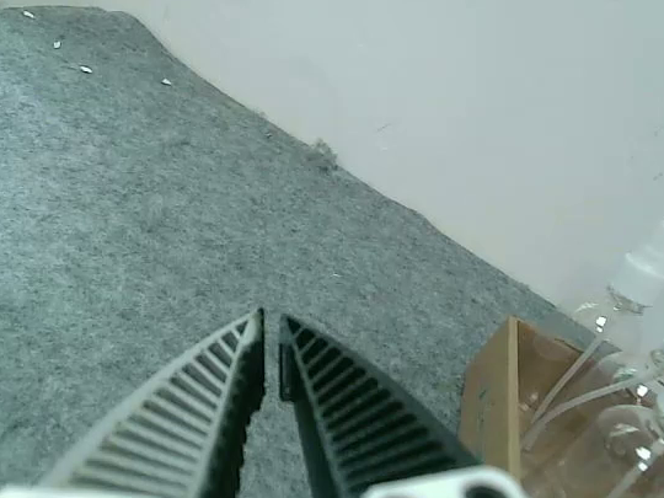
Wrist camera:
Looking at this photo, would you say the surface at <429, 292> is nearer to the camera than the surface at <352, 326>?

Nope.

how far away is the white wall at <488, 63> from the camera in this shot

18.3 inches.

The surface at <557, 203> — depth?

19.3 inches.

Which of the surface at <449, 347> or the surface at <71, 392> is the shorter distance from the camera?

The surface at <71, 392>.

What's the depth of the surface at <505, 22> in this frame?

17.6 inches.

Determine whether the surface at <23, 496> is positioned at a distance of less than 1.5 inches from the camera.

Nope.

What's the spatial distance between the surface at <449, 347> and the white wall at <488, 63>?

9.4 inches.

